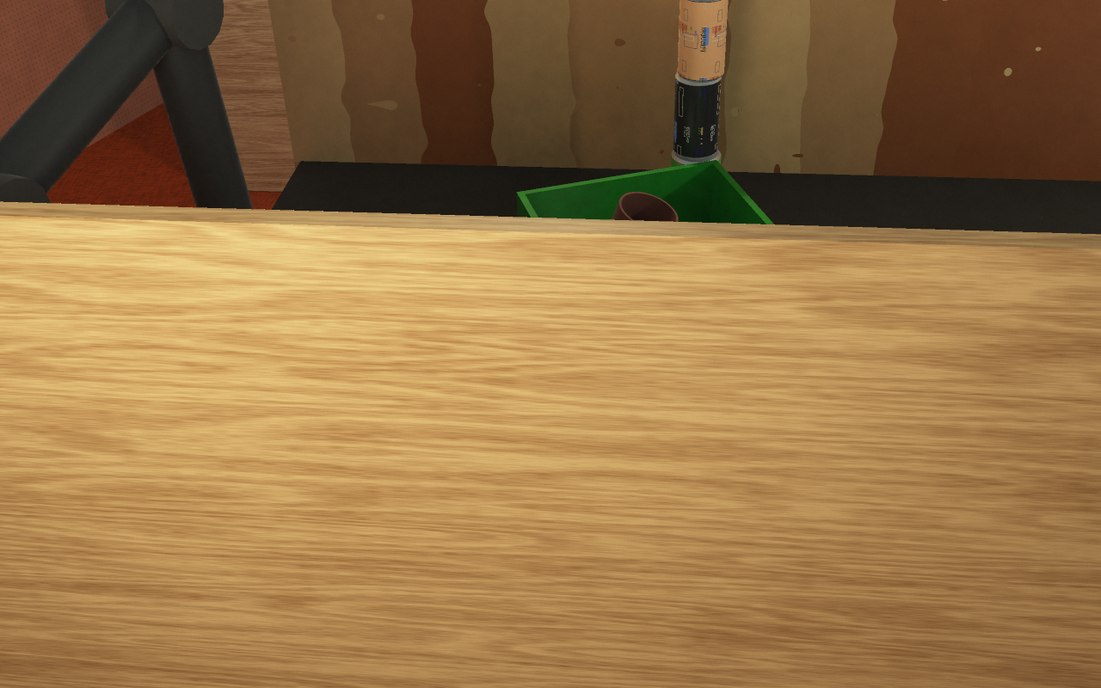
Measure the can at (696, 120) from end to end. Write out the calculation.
True size ≈ 11.5 cm
Opposite edges: (694, 159), (698, 83)
Size in pixels = √((698 - 694)² + (159 - 83)²) = 76 px
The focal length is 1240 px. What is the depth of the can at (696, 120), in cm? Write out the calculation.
Distance = focal length · true size / size in pixels = 1240 · 11.5 / 76 = 187.6 cm
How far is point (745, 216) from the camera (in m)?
1.71
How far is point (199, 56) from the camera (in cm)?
129.3
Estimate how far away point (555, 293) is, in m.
0.87
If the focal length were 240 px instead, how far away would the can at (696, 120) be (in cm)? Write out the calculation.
Distance = focal length · true size / size in pixels = 240 · 11.5 / 76 = 36.3 cm
